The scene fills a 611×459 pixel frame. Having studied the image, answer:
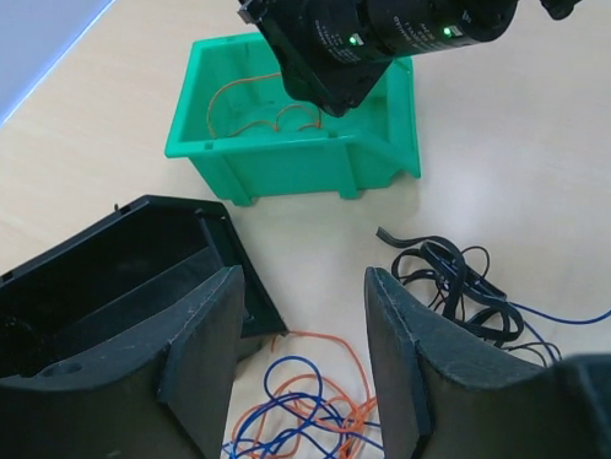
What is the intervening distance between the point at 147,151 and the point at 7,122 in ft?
0.640

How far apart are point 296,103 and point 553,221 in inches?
9.36

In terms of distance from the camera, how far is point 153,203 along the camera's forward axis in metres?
0.330

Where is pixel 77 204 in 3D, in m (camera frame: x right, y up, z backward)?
(-0.210, 0.023, -0.448)

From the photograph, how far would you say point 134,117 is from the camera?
48.8 centimetres

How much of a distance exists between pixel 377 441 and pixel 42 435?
0.901 ft

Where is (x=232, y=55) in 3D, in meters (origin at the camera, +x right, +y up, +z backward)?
(-0.060, 0.144, -0.398)

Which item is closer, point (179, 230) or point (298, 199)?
point (179, 230)

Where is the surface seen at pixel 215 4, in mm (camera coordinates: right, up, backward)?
(-104, 259, -550)

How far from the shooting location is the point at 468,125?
15.44 inches

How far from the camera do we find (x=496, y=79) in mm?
408

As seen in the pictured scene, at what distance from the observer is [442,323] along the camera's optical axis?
9.5cm

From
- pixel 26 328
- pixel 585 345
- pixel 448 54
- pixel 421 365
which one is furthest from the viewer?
pixel 448 54

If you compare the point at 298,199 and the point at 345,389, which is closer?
the point at 345,389

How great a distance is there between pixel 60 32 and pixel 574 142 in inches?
21.99

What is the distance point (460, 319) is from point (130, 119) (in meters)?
0.369

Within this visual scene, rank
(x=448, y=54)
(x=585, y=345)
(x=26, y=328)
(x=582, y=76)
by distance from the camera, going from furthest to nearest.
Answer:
(x=448, y=54)
(x=582, y=76)
(x=26, y=328)
(x=585, y=345)

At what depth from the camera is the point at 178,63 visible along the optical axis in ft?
1.687

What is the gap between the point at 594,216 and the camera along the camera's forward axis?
0.331m

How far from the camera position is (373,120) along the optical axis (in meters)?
0.412

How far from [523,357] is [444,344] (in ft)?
0.823

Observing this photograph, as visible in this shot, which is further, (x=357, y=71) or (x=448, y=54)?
(x=448, y=54)

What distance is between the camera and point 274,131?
0.431 meters
